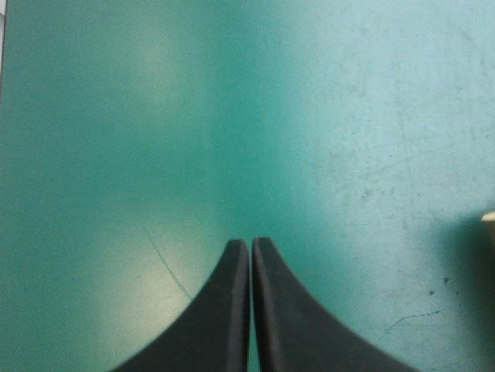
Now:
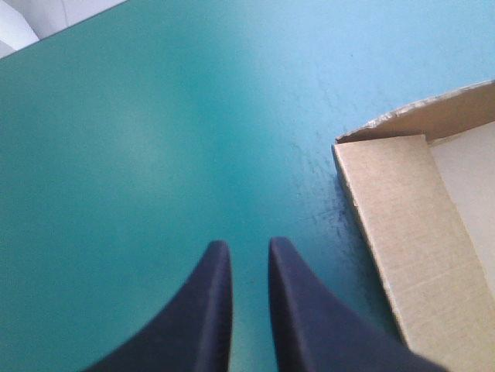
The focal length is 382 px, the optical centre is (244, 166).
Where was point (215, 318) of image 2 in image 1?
on the gripper
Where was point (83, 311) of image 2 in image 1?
[153, 186]
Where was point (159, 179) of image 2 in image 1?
[286, 49]
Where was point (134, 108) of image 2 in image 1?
out of view
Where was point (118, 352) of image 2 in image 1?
on the gripper
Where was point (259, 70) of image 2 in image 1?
out of view
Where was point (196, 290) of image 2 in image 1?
on the gripper
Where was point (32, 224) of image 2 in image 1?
[105, 65]
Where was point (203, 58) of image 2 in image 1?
out of view
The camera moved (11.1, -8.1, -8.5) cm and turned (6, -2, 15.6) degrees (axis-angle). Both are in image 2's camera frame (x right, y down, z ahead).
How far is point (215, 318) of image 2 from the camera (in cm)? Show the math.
In image 1: it moves with the camera, so can't triangulate
Estimated depth ~ 7.7 cm
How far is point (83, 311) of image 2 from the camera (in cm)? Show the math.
In image 1: (153, 186)
Lens distortion: small
With the camera's turn undone = (153, 186) rotated by (-6, 2, -15.6) degrees = (180, 248)
Shift in x = 180 - 83 = 97 px
Pixels from centre = 180 - 244 = -64 px
Depth = (focal length * move right - pixels from centre * move ahead) / shift = (382 * 11.1 - (-64) * (-8.5)) / 97 = (4240.2 - 544) / 97 = 3696.2 / 97 = 38.1 cm
